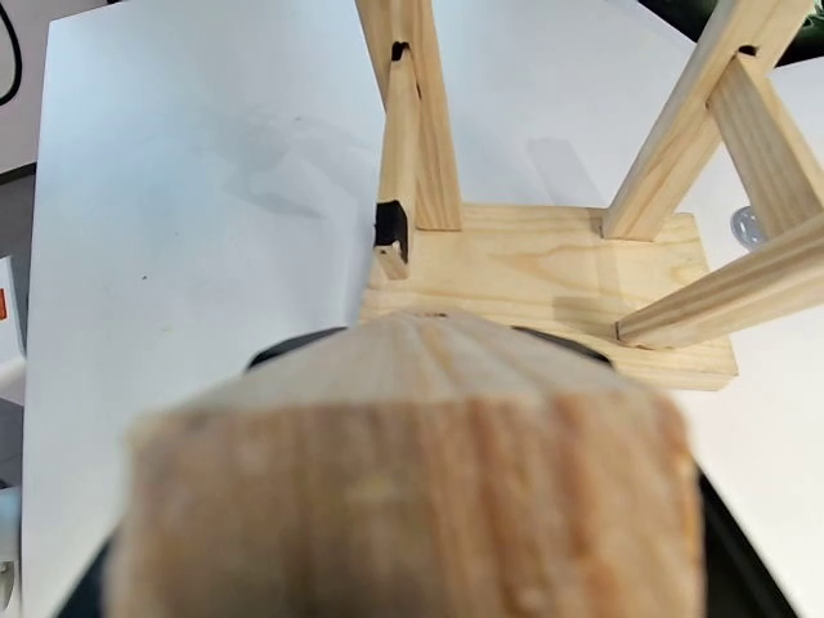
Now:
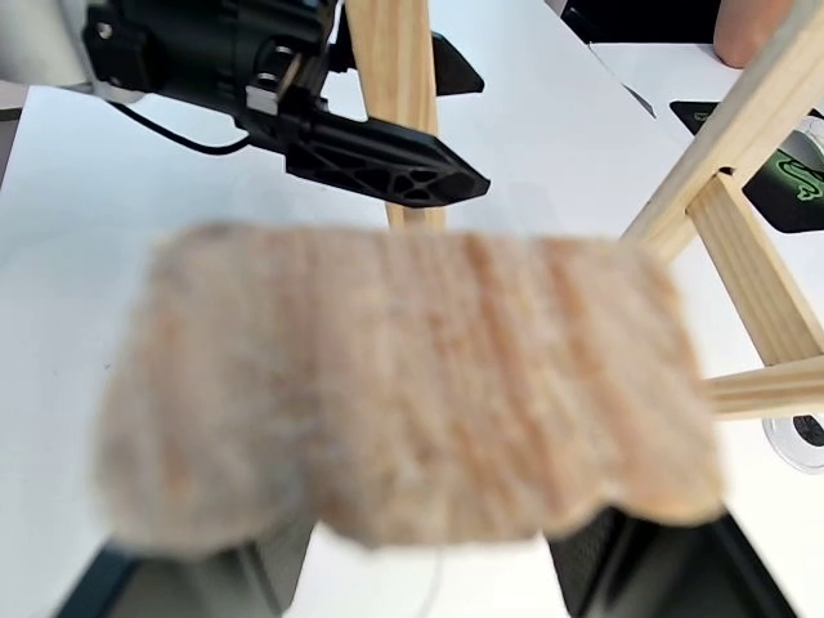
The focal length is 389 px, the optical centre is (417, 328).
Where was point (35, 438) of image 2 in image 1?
[98, 341]
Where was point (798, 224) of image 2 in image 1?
hidden
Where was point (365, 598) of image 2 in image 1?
hidden
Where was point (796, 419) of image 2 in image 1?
[746, 226]
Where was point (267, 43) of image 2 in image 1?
out of view
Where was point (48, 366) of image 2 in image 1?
[99, 292]
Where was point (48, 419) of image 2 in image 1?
[106, 327]
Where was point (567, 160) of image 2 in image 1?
[511, 65]
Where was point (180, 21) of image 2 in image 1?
out of view
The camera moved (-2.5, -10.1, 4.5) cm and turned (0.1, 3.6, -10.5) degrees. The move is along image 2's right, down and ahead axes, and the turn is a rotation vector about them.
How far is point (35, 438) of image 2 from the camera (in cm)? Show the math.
Match in image 1: (98, 341)
Lens distortion: small
Without the rotation = (98, 341) rotated by (-0.1, -3.6, 10.5) degrees = (58, 278)
Parallax in y = 278 - 438 = -160 px
Pixels from centre = 278 - 328 = -50 px
Depth = (focal length * move down - pixels from centre * move ahead) / parallax = (389 * (-10.1) - (-50) * 4.5) / (-160) = (-3928.9 - (-225)) / (-160) = -3703.9 / (-160) = 23.1 cm
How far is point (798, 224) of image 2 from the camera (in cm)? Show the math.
Match in image 1: hidden, so can't triangulate
Estimated depth: about 40.2 cm
